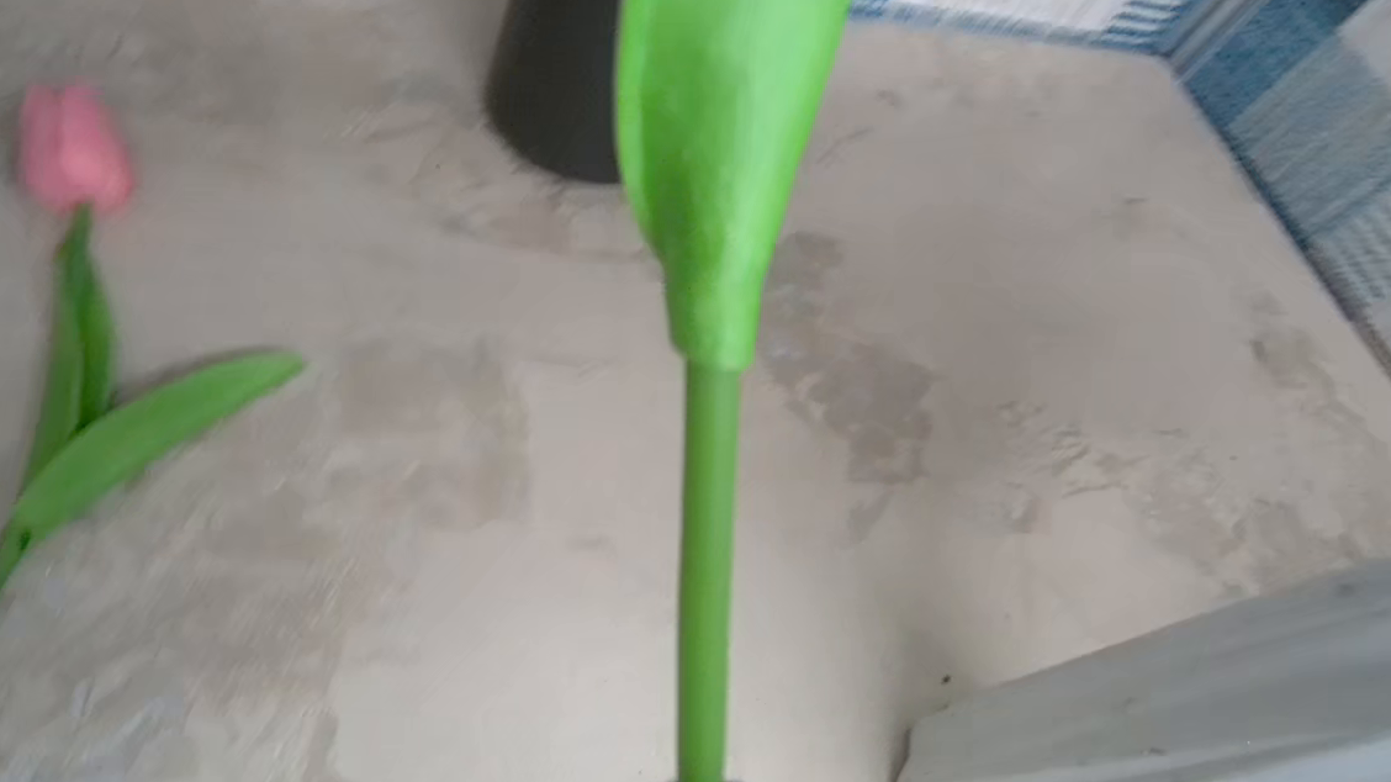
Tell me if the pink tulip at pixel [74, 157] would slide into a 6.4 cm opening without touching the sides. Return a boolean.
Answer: true
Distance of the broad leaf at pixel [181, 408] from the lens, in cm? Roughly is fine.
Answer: About 29 cm from the camera.
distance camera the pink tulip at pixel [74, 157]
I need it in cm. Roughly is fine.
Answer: The depth is 31 cm.
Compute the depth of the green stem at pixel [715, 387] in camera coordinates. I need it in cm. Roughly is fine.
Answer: It's about 8 cm away.
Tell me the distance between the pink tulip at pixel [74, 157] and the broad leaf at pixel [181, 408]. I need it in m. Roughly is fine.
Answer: Roughly 0.11 m in a straight line.
